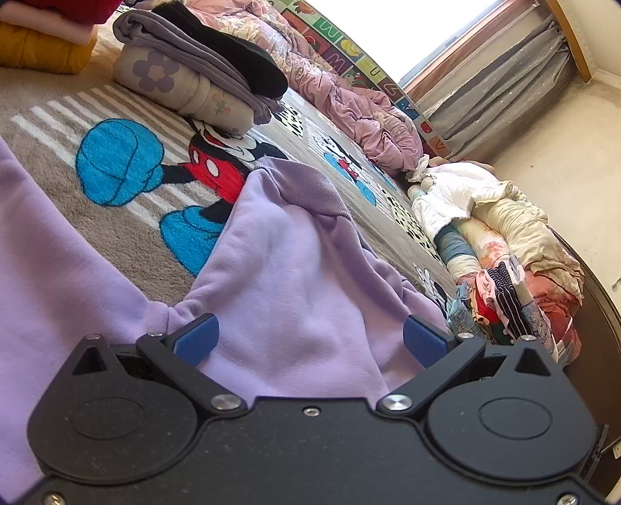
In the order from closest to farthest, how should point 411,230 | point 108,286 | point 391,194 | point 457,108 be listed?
point 108,286 → point 411,230 → point 391,194 → point 457,108

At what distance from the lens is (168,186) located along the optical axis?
0.693 ft

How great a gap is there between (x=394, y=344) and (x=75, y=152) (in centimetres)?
32.8

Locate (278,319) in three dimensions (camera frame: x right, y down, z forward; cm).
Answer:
(-2.3, 4.9, 19.9)

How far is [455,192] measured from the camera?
1.087 meters

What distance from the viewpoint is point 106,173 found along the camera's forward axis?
0.166 metres

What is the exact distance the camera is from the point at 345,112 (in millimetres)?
1303

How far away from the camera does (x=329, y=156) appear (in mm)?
712

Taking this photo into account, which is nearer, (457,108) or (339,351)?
(339,351)

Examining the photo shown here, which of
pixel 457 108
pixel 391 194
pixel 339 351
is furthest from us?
pixel 457 108

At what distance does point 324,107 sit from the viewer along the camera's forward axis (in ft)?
4.077

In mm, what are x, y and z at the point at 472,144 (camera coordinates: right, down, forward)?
(1116, -732, 1690)

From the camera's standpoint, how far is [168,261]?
16.9 cm

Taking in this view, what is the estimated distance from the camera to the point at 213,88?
0.302 metres

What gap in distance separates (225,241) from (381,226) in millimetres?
482

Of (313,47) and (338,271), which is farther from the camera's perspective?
(313,47)

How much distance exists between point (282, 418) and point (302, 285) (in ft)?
0.596

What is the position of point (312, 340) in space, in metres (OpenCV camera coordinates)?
(0.000, 0.067, 0.207)

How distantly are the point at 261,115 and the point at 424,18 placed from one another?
5.929 feet

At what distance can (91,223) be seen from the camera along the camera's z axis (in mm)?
137

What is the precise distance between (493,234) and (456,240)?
0.145 metres

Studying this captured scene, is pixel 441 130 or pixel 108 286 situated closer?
pixel 108 286

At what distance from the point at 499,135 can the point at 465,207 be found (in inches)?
47.42
